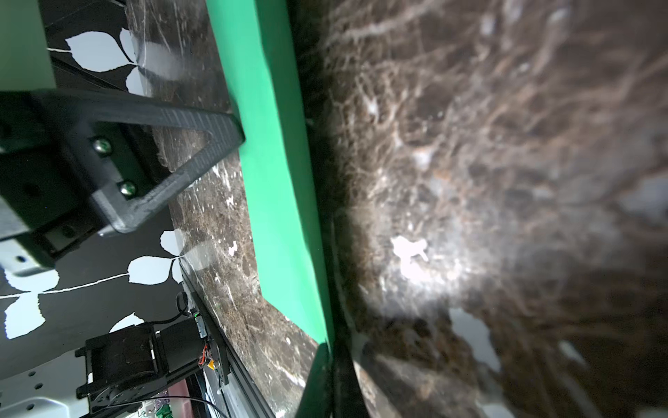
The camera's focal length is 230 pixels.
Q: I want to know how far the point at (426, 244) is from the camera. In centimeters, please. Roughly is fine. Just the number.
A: 6
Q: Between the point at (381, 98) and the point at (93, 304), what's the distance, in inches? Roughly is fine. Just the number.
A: 29
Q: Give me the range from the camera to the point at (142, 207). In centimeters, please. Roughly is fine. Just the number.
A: 12
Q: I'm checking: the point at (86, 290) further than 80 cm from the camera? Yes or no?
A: No
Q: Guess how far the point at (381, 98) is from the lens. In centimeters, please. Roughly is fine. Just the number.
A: 7
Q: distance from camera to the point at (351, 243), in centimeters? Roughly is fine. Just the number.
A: 9
